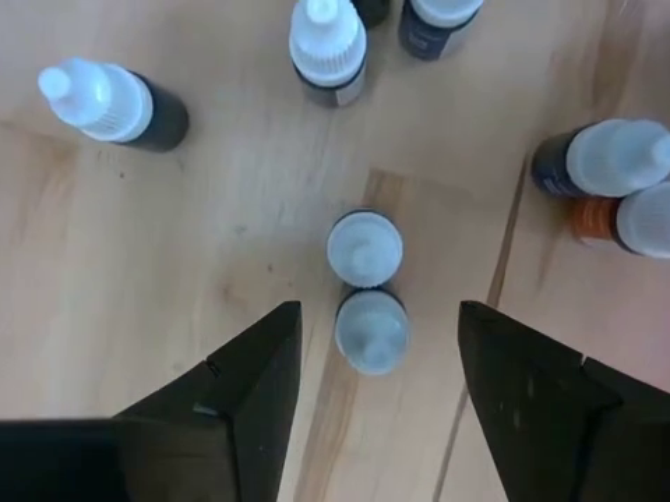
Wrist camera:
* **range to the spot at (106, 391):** 14.7 centimeters.
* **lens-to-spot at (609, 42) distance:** 12.8 centimeters.
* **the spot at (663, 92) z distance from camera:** 12.8 centimeters.
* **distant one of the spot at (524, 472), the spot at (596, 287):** The spot at (596, 287).
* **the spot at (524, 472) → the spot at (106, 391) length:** 12.7 centimeters.
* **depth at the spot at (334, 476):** 14.5 centimeters.
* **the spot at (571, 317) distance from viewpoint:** 13.6 centimeters.
